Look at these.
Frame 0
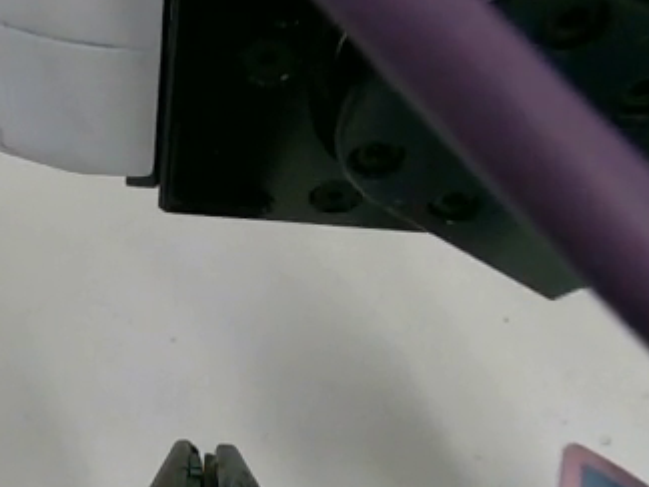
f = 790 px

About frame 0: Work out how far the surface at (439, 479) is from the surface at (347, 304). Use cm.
about 12.8 cm
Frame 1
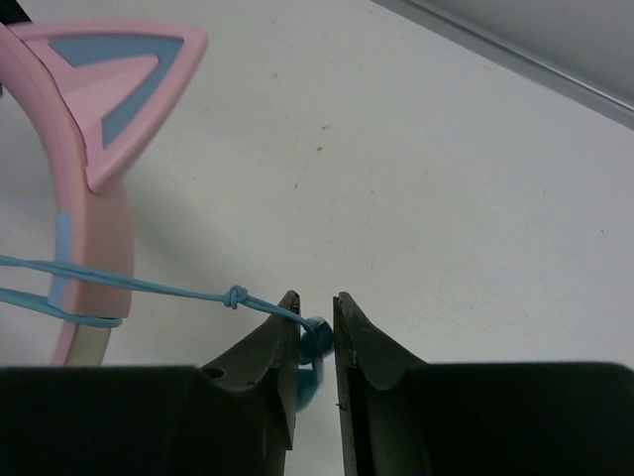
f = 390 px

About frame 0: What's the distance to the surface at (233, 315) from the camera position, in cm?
about 51.4 cm
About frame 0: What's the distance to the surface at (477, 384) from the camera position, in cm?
about 51.3 cm
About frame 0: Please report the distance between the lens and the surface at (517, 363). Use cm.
about 52.6 cm
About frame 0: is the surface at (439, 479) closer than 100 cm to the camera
yes
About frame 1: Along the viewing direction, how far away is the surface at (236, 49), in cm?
about 44.3 cm
